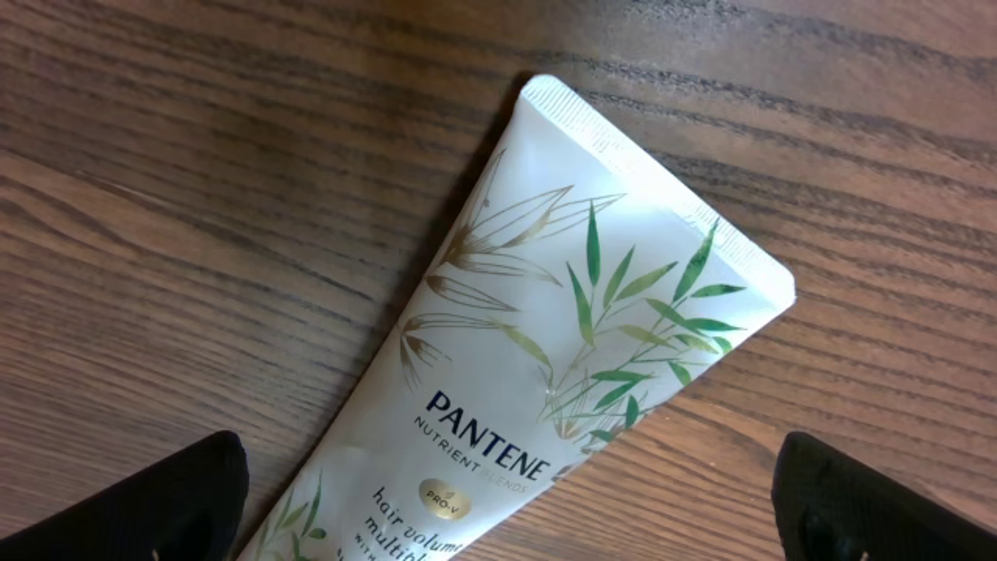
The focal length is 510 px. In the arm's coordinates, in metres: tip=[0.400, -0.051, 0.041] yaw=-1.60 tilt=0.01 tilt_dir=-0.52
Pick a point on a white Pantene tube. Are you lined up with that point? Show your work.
White Pantene tube: pixel (597, 287)
Where the gripper would land: (495, 410)
Error right in the picture ≈ 0.022 m
Error up in the picture ≈ 0.024 m
Picture right, in the arm's axes = (cos(yaw), sin(yaw)) = (cos(-1.60), sin(-1.60)) = (-0.029, -1.000)
Picture up, in the arm's axes = (-sin(yaw), cos(yaw)) = (1.000, -0.029)
Move = error right · picture right + error up · picture up = 0.022 · (-0.029, -1.000) + 0.024 · (1.000, -0.029) = (0.023, -0.023) m
New position = tip + move = (0.400, -0.051) + (0.023, -0.023) = (0.423, -0.074) m
Length of the move = √(0.023² + (-0.023)²) = 0.033 m
Lined up (within 0.02 m)? 0.033 ≥ 0.02, so no
